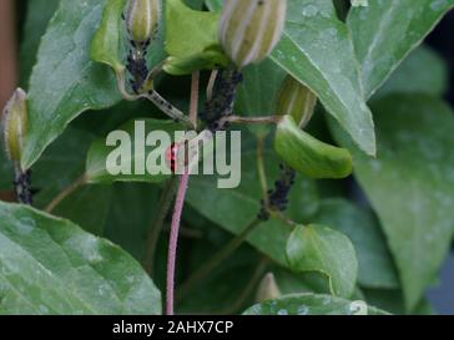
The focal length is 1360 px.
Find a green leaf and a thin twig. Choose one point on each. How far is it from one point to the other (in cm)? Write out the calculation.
Green leaf: pixel (51, 260), depth ≈ 28.9 cm
Thin twig: pixel (178, 209), depth ≈ 29.8 cm
Difference in the image plane ≈ 2.9 cm
Depth difference = 29.8 - 28.9 = 0.9 cm
Distance = sqrt(difference in the image plane^2 + depth difference^2) = sqrt(2.9^2 + 0.9^2) = 3.0 cm
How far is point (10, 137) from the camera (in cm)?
31.0
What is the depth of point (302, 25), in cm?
30.9
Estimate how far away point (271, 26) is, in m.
0.273
